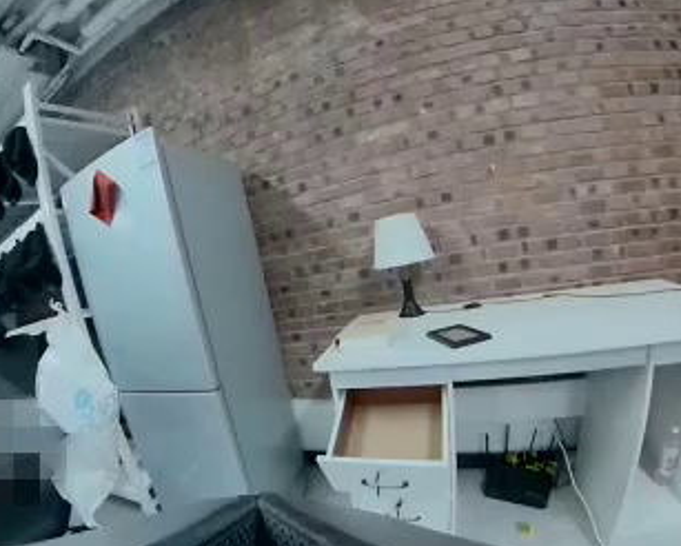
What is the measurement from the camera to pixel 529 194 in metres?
1.223

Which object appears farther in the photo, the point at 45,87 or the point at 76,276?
the point at 45,87

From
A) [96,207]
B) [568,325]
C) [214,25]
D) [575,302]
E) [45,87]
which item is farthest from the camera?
[45,87]

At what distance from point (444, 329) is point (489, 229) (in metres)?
0.525

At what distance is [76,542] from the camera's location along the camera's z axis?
48 millimetres

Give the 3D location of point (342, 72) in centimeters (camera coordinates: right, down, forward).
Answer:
(3.3, -82.6, 132.2)

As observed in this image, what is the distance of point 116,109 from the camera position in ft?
5.237

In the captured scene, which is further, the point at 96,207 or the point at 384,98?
the point at 384,98

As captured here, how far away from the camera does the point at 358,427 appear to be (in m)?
0.949

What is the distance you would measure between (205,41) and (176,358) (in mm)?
1502

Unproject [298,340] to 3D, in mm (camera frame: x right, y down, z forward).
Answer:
(-191, 312, 1516)

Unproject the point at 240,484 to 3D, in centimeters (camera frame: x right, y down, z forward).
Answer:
(-33.1, 74.6, 99.2)

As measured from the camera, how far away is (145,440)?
1.057m

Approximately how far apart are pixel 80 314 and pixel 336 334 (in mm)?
1061

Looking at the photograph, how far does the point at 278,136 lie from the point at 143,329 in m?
0.982

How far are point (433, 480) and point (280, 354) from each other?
0.953m

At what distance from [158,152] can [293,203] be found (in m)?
0.644

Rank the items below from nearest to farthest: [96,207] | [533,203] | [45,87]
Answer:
[96,207] < [533,203] < [45,87]

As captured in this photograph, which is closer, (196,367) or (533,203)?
(196,367)

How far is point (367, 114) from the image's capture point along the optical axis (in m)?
1.327

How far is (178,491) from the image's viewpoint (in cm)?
106.4

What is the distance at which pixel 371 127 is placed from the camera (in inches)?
52.35

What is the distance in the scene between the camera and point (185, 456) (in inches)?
40.33
